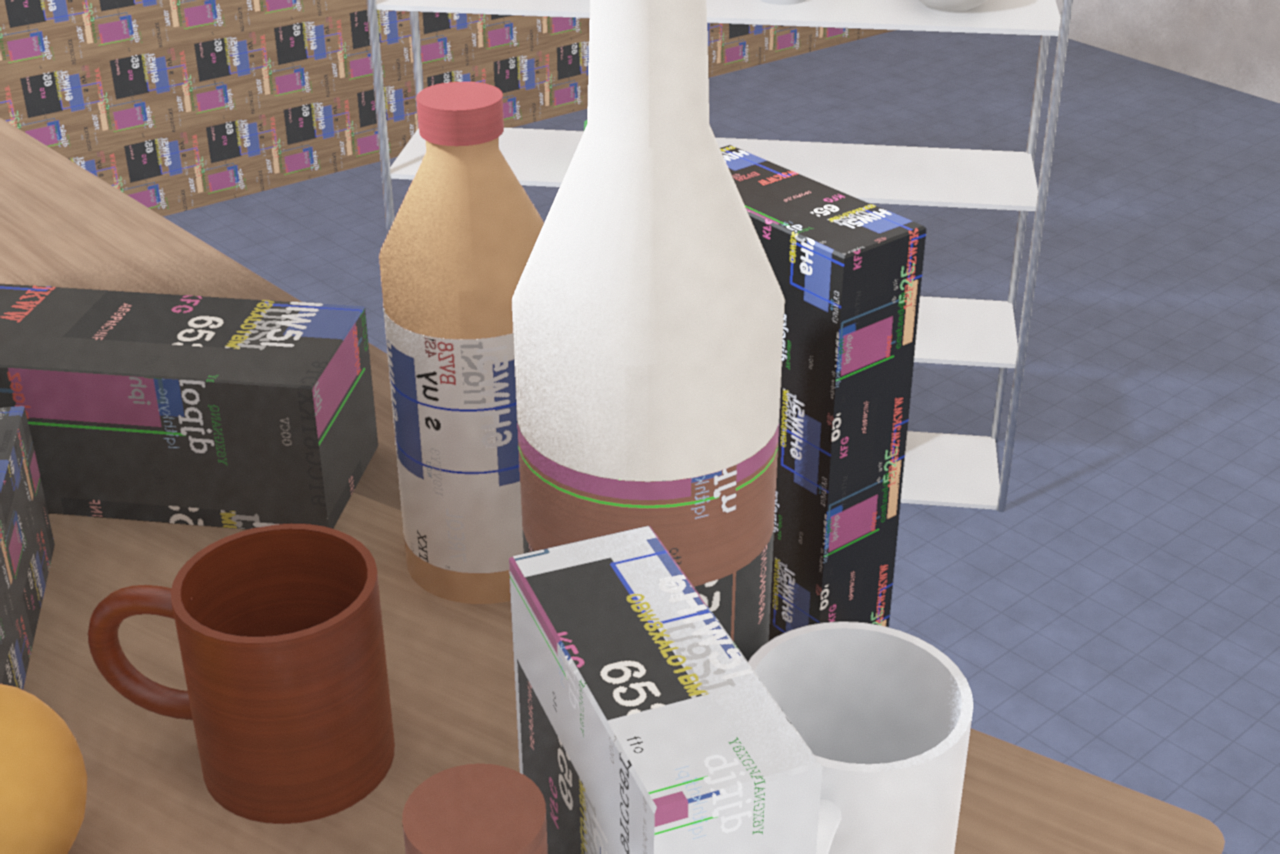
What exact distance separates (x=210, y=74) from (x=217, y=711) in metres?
2.645

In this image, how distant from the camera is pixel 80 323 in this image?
2.290 ft

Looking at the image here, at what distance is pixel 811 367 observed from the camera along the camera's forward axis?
50.8cm

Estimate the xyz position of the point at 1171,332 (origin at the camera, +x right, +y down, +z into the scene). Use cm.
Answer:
(85.2, -15.1, 262.8)

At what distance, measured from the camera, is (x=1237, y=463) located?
2.284 metres

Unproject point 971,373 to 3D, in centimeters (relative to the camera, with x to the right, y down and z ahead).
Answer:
(50.8, -8.2, 251.1)

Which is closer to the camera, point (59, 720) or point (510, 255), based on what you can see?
point (59, 720)

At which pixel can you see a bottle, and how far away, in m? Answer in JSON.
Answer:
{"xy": [458, 346], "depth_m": 0.588}

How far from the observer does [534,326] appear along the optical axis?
439 mm

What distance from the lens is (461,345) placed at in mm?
587

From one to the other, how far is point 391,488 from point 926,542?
58.43 inches

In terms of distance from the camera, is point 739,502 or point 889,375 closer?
point 739,502

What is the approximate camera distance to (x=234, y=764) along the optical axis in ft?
1.746

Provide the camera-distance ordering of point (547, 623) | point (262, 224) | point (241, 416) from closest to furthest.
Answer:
point (547, 623), point (241, 416), point (262, 224)

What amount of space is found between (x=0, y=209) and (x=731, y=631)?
0.682 meters

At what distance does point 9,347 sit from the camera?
679 mm

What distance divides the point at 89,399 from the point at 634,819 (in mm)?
417

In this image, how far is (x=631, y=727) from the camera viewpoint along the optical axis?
333mm
